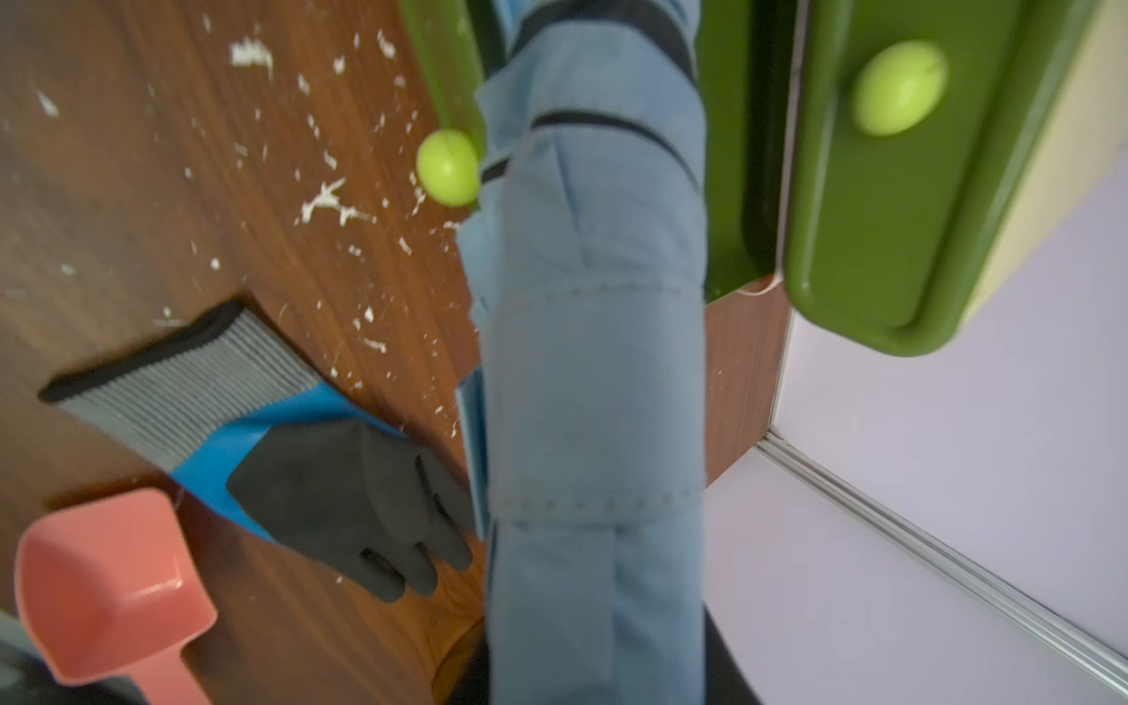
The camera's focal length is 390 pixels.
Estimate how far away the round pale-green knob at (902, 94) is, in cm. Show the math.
Physical size ≈ 2.4 cm
Edges: (876, 54), (920, 121)
Size in the image = sqrt((920 - 876)^2 + (121 - 54)^2) = 80 px
Distance from the camera = focal length * physical size / size in the image = 390 * 2.4 / 80 = 11.7 cm
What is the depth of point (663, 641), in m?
0.05
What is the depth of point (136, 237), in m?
0.17
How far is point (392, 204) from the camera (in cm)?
23.5
